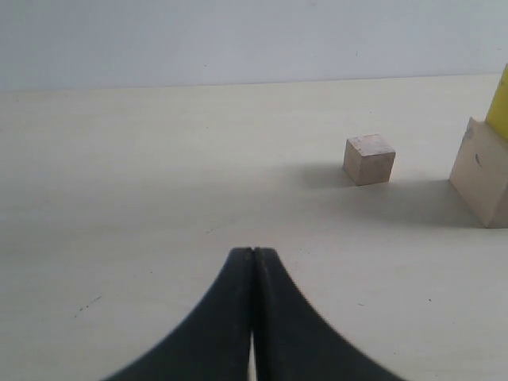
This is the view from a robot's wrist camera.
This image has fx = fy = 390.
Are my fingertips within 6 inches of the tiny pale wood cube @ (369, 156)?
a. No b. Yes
a

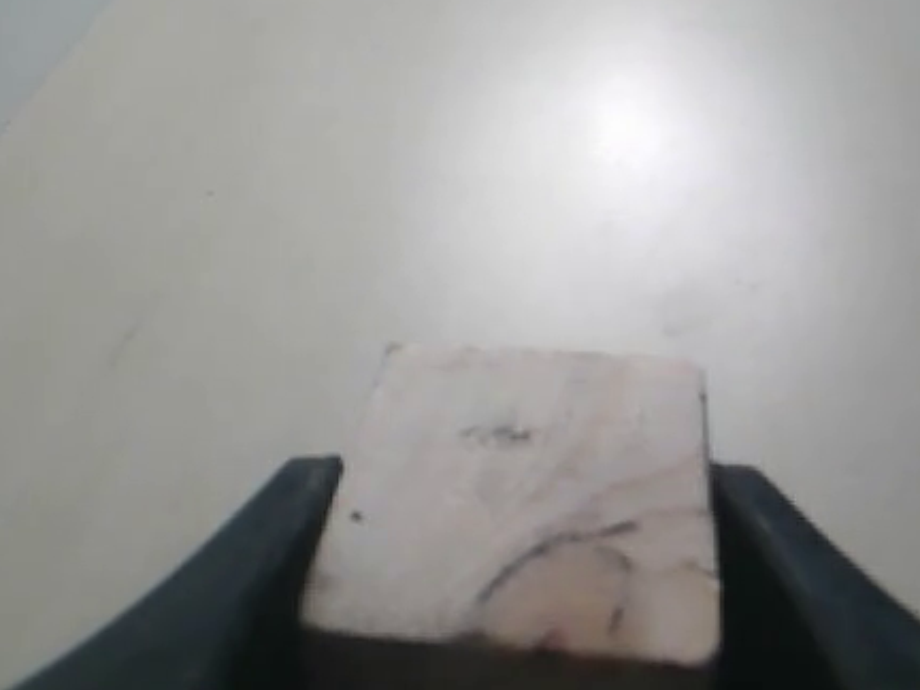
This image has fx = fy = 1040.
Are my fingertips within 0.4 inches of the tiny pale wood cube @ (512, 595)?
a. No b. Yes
a

